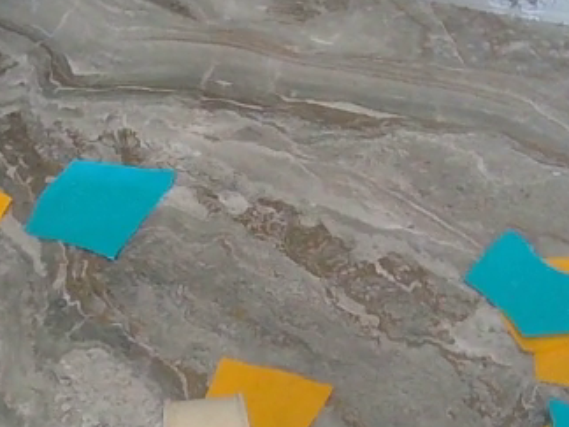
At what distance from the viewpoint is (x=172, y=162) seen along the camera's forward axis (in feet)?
1.219

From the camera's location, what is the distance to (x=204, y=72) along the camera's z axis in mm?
414

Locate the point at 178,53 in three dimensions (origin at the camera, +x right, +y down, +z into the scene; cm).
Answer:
(-6.6, -9.7, 42.4)

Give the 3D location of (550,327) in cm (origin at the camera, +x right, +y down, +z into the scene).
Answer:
(12.1, 5.3, 32.1)

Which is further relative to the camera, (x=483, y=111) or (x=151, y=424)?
(x=483, y=111)

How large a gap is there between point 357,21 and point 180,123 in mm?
139

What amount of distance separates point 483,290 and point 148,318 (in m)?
0.159

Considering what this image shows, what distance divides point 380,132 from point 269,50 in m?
0.091

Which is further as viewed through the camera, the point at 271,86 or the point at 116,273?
the point at 271,86

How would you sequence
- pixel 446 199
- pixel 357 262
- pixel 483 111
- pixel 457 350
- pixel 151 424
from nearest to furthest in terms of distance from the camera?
1. pixel 151 424
2. pixel 457 350
3. pixel 357 262
4. pixel 446 199
5. pixel 483 111

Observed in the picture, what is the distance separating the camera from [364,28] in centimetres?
44.5

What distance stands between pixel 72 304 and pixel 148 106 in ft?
0.439

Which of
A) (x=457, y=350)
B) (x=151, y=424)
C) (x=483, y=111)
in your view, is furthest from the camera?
(x=483, y=111)

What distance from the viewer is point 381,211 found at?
35.9cm

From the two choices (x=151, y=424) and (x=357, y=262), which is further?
(x=357, y=262)

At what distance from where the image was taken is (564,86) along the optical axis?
16.61 inches

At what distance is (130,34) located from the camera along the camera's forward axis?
0.433 meters

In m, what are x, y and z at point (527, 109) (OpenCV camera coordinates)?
(0.137, -0.058, 0.409)

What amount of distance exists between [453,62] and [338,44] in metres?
0.070

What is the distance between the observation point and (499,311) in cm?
32.8

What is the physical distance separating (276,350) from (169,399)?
0.053 meters

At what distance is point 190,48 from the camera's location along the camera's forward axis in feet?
1.400

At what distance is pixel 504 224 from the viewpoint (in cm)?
35.9
